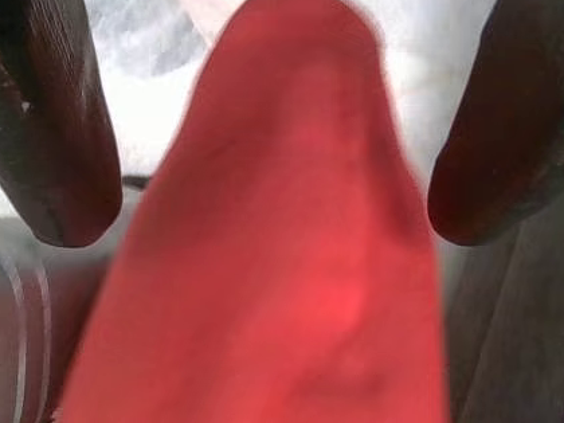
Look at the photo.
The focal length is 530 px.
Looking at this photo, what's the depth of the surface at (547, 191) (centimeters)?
The camera is 8.0 centimeters from the surface at (547, 191).
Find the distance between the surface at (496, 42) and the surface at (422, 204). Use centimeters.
Straight line: 3.2 centimeters.
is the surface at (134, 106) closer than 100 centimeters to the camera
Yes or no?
Yes
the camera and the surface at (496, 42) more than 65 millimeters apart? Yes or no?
Yes
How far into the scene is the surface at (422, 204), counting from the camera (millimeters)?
104 millimeters, roughly.
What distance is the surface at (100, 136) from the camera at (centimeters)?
The surface at (100, 136) sits about 8.1 centimeters away.
